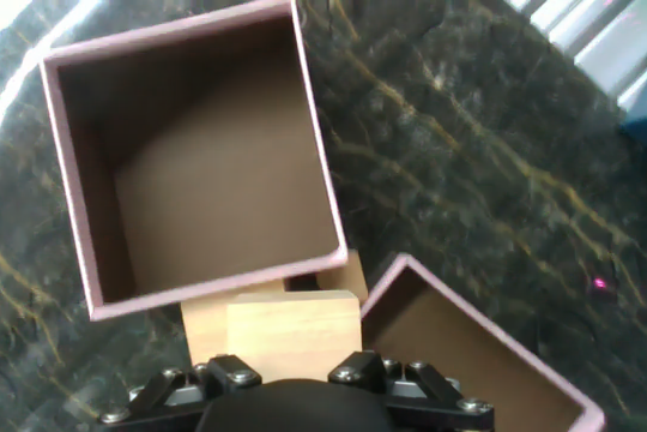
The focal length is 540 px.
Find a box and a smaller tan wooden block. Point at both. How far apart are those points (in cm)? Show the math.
Box: pixel (203, 209), depth: about 36.3 cm
Smaller tan wooden block: pixel (203, 310), depth: about 30.8 cm
Difference in the image plane: about 5.8 cm
Depth difference = 36.3 - 30.8 = 5.5 cm
Straight-line distance = sqrt(difference in the image plane^2 + depth difference^2) = sqrt(5.8^2 + 5.5^2) = 8.0 cm
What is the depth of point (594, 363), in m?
0.36
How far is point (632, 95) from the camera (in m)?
0.36
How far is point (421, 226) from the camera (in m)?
0.36
